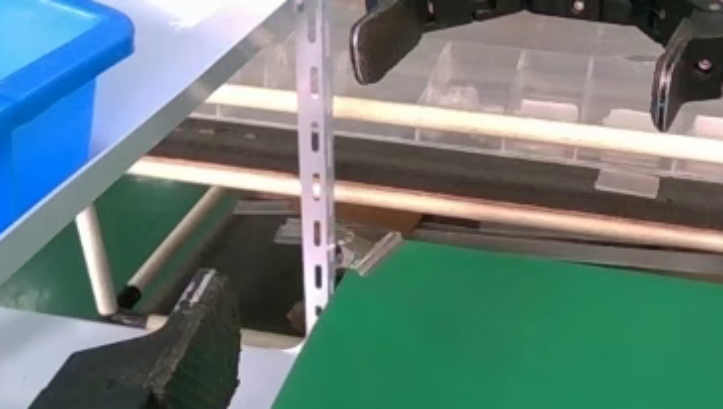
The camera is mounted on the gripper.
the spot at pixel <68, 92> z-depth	14 inches
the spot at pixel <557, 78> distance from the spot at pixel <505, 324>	22 inches
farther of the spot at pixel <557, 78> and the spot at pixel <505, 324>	the spot at pixel <557, 78>
